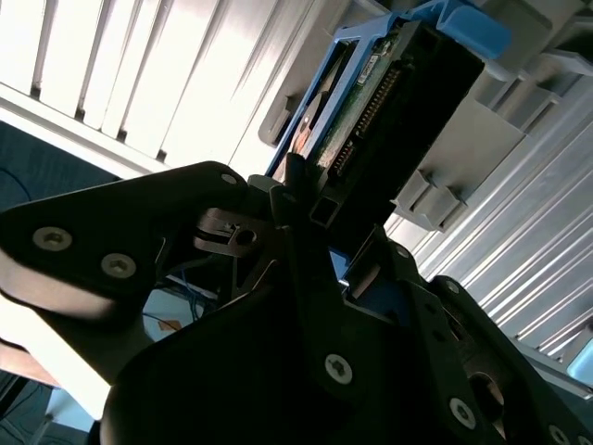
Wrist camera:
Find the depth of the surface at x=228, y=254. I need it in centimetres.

10.9 centimetres

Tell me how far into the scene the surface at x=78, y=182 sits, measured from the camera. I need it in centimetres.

130.6 centimetres

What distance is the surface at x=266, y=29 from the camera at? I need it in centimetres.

29.3 centimetres

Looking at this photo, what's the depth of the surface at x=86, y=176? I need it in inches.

50.9 inches

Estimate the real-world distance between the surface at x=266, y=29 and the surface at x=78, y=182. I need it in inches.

49.8 inches

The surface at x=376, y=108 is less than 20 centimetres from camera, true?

Yes

